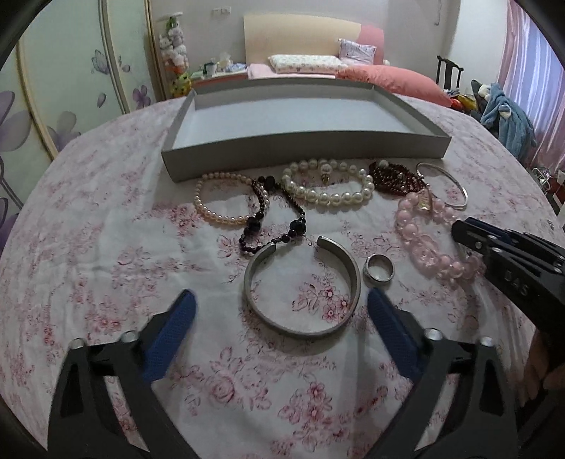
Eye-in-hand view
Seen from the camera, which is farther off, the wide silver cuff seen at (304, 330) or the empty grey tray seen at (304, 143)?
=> The empty grey tray.
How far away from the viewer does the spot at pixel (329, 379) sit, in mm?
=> Approx. 92 mm.
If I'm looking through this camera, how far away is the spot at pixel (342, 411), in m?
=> Approx. 0.080 m.
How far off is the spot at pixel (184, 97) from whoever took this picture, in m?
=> Approx. 0.346 m.
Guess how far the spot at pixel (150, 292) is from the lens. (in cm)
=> Approx. 11.9 cm.
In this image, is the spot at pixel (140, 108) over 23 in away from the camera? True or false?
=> True.
